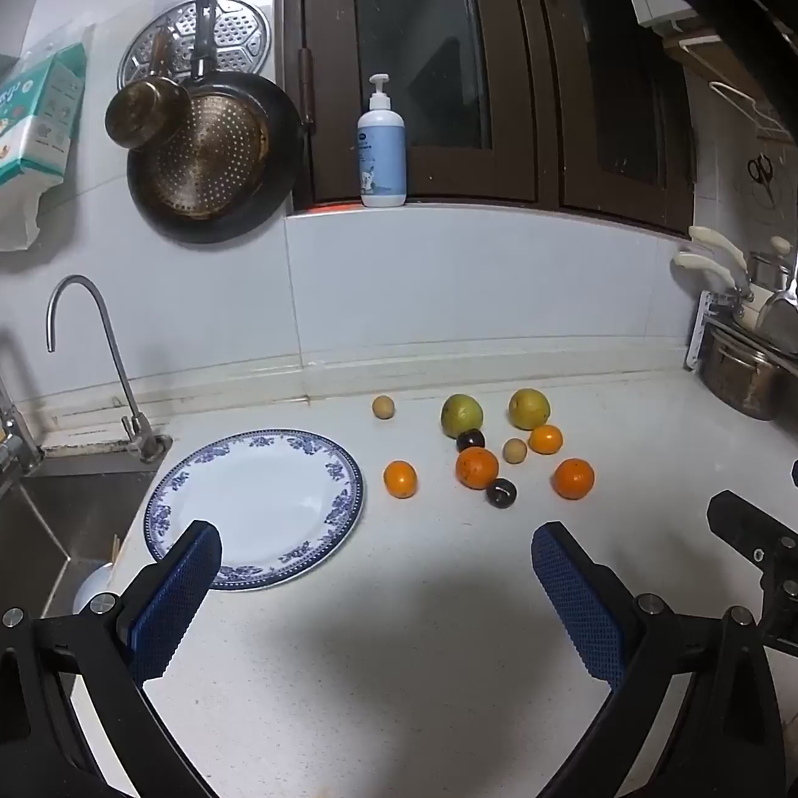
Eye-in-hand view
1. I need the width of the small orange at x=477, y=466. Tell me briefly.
The small orange at x=477, y=466: about 4.1cm.
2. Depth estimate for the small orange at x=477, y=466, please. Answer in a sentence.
The small orange at x=477, y=466 sits about 33.3cm away.
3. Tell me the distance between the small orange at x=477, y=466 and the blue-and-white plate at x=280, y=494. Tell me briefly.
About 18.8cm, straight-line.
